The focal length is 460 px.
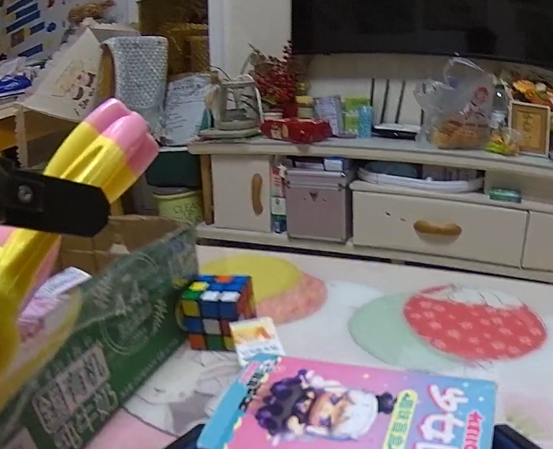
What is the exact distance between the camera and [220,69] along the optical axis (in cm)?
176.6

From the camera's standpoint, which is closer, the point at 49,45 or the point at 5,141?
the point at 5,141

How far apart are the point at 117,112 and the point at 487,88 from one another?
47.54 inches

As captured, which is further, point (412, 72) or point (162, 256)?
point (412, 72)

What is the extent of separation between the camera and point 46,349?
0.828 feet

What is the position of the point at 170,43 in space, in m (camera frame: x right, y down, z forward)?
(-0.486, -0.811, 1.890)

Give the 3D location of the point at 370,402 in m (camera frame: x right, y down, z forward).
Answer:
(0.023, 0.045, 0.109)

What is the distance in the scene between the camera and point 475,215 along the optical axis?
4.018 feet

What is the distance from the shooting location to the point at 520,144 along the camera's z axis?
48.45 inches

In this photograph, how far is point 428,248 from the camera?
1.313 m

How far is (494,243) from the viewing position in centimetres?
122.2

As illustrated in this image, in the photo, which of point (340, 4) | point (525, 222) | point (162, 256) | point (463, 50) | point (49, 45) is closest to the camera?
point (162, 256)

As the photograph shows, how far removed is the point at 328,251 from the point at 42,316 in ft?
4.548

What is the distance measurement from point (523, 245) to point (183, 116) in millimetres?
1346

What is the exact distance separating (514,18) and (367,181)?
29.12 inches

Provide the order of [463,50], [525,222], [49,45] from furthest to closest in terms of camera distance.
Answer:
[49,45], [463,50], [525,222]

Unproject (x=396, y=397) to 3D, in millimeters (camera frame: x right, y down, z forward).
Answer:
(30, 44, 108)

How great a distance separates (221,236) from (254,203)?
0.610 ft

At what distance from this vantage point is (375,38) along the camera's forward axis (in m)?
1.465

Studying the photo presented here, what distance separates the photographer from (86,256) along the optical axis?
0.466m

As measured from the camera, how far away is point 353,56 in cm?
155.9

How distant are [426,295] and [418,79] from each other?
1.238 meters

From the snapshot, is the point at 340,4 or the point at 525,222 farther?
the point at 340,4
